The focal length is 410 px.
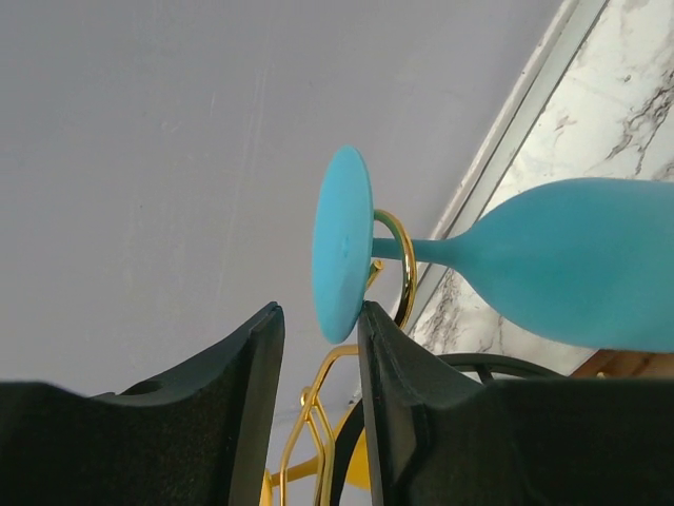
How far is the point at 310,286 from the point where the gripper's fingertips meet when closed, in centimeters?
30.1

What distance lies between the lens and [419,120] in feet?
1.18

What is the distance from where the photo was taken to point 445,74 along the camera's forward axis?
33.9 cm

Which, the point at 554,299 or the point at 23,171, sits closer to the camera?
the point at 554,299

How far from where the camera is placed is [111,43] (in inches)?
8.95

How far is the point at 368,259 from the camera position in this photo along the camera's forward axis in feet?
0.45

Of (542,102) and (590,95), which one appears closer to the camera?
(590,95)

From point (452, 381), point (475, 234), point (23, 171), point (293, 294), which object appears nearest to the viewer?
point (452, 381)

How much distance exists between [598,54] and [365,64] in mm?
179

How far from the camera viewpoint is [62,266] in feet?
0.99

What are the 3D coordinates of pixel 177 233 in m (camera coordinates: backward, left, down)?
(-0.330, 0.131, -0.020)

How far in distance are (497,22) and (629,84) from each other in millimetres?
109

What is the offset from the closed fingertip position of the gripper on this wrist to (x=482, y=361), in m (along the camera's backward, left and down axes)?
(-0.137, -0.106, 0.053)

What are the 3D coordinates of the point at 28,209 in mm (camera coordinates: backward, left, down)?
(-266, 203, -32)

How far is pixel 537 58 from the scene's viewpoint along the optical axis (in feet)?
1.18

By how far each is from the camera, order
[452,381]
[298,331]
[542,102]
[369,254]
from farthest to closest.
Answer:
[298,331], [542,102], [369,254], [452,381]

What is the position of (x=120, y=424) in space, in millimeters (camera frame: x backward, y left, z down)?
(-43, 23, 18)

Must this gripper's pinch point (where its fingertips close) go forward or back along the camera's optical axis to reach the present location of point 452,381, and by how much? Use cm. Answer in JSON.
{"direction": "back", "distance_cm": 7.3}

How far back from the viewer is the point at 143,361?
0.41 meters

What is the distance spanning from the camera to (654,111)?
0.28m

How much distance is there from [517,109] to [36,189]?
0.39m

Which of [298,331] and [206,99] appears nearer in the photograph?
[206,99]

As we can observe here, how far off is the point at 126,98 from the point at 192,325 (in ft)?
0.75

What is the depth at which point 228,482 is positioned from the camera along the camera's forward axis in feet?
0.26

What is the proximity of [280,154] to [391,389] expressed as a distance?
0.28 metres

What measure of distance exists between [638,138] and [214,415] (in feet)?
1.13

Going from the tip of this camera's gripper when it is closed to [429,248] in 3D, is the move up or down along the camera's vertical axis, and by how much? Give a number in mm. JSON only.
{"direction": "up", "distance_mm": 23}
